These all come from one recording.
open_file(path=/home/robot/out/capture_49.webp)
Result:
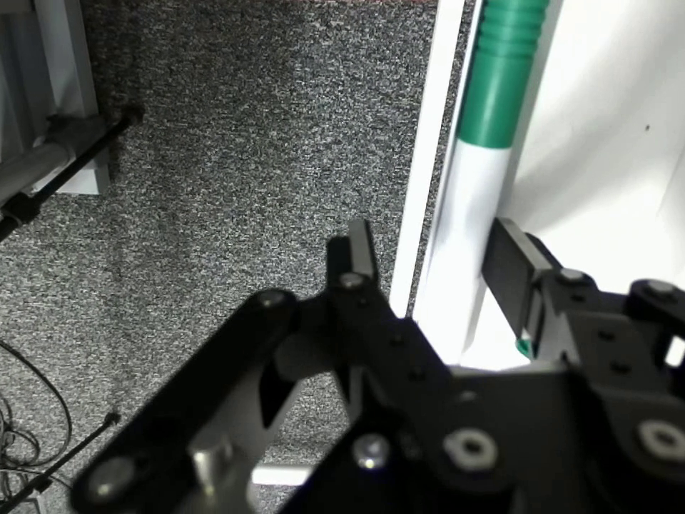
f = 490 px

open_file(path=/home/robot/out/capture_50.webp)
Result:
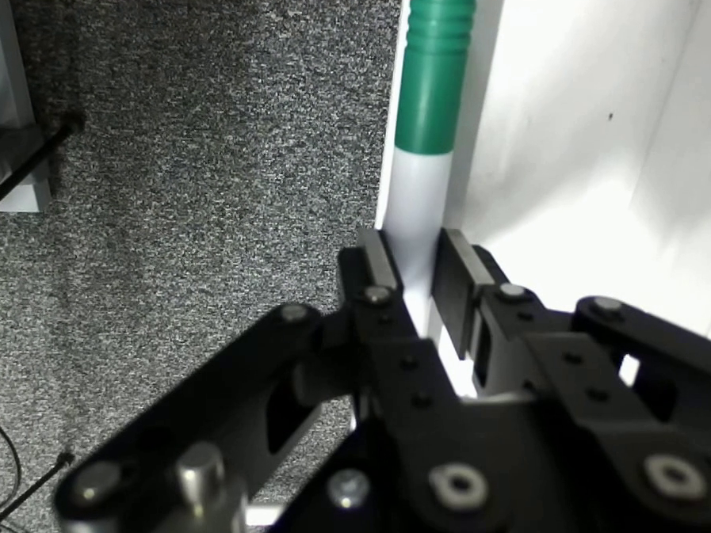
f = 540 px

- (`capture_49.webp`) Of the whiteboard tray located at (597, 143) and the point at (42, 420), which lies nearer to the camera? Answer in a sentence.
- Between the whiteboard tray located at (597, 143) and the point at (42, 420), the one that comes first in depth is the whiteboard tray located at (597, 143).
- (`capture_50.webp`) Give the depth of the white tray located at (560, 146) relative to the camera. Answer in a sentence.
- The white tray located at (560, 146) appears at a camera distance of 16.4cm.
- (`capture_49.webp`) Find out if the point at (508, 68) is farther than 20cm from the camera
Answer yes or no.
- no
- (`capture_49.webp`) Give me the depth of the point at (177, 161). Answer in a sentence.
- The point at (177, 161) lies at roughly 82.7cm from the camera.
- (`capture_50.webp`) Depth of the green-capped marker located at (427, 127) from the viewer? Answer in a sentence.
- The photo places the green-capped marker located at (427, 127) at a depth of 15.5cm.
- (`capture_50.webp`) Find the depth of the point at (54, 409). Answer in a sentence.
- The depth at the point at (54, 409) is 99.3cm.
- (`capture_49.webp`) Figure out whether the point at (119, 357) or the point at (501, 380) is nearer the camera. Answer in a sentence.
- In the comparison between the point at (501, 380) and the point at (119, 357), the closer to the camera is the point at (501, 380).
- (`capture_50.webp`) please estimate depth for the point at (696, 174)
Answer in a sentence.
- From the lens, the point at (696, 174) is about 15.4cm away.
